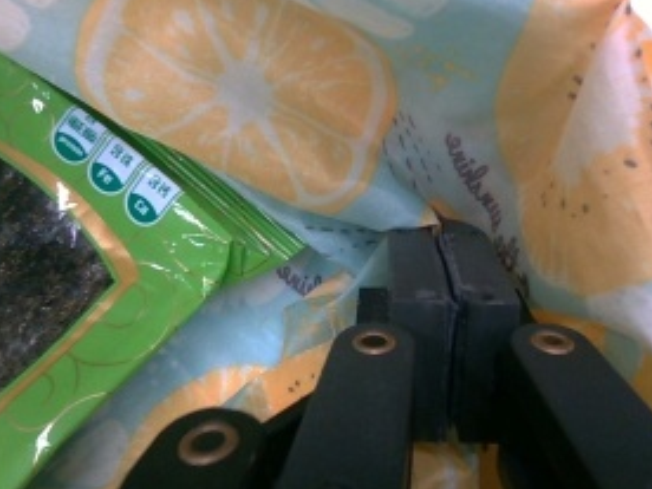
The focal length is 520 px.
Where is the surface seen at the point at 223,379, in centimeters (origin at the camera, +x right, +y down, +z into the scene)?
(-2.1, 2.7, 10.9)

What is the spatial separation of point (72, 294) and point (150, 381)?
0.079 feet

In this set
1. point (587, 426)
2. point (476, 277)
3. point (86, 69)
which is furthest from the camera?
point (86, 69)

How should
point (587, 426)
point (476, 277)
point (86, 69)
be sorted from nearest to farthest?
point (587, 426) → point (476, 277) → point (86, 69)

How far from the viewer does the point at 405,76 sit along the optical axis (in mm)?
76

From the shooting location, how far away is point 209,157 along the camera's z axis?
0.309 ft

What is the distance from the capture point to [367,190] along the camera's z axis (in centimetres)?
8.5

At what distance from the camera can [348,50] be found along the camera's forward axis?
7.6 centimetres

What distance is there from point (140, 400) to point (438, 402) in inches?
2.55

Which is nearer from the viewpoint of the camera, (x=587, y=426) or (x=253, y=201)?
(x=587, y=426)

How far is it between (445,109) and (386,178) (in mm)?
16

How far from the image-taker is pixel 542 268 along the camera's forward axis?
7.4 cm

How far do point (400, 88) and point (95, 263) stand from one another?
0.205ft

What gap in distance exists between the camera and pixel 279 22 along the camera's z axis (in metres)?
0.08

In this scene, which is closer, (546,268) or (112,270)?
(546,268)

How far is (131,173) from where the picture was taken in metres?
0.10

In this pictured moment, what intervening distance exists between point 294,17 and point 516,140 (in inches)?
1.42

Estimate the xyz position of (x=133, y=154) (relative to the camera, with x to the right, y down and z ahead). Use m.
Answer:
(-0.036, -0.017, 0.100)

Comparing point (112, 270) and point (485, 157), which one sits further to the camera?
point (112, 270)

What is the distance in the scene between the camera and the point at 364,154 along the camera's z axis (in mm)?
83

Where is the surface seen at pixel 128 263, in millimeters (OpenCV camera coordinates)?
(-35, 3, 97)

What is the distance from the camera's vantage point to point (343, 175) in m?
0.08
